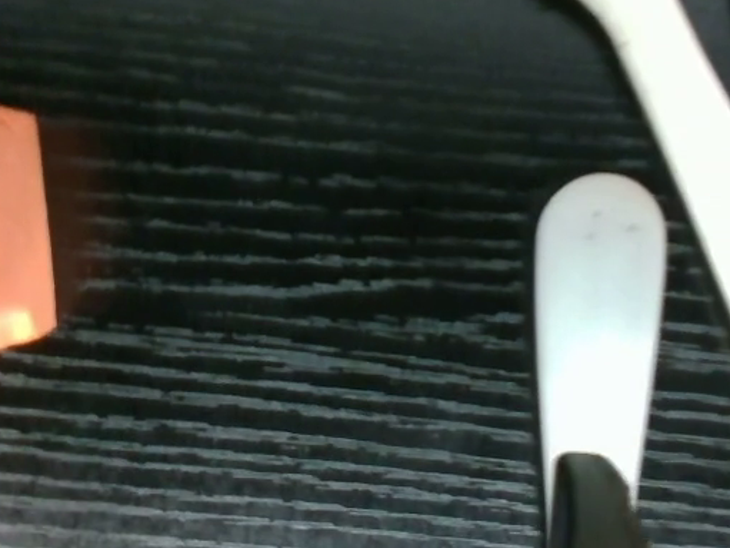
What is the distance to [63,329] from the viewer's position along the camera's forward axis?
6.12 inches

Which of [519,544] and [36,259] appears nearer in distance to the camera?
[36,259]

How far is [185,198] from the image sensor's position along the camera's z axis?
0.156m

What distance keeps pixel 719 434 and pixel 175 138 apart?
0.120m

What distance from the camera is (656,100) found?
0.163 meters

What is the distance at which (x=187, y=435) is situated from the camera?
160mm

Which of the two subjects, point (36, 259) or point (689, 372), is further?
point (689, 372)

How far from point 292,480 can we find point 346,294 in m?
0.037

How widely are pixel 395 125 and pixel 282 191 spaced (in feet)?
0.079

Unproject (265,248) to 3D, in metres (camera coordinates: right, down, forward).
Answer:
(-0.018, -0.005, 0.158)

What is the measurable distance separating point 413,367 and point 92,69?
0.078m

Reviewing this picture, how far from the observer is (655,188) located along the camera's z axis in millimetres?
166

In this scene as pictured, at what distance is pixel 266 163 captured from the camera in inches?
6.18

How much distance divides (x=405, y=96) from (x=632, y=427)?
0.078 meters

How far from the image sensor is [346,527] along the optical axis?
165mm

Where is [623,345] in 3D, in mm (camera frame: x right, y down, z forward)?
(50, 14, 167)

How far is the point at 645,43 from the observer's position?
0.530ft

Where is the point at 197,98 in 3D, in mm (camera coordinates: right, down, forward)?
(-29, -31, 155)

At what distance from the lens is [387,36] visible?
0.158 m

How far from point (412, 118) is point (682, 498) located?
93 mm
